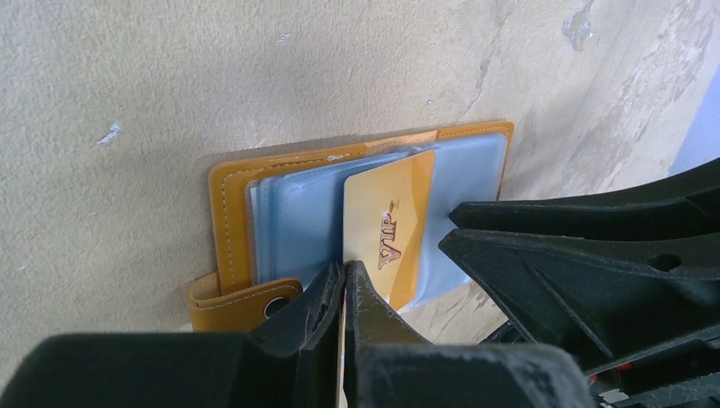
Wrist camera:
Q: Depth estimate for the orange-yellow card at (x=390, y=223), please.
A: It's about 6.3 in away.
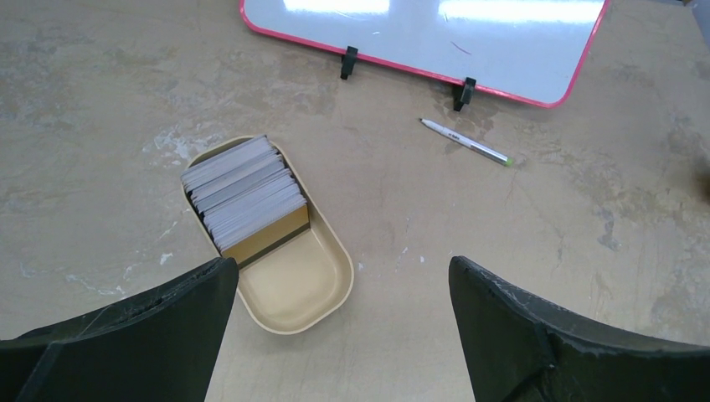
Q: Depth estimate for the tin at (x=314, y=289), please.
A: It's about 14.3 in away.
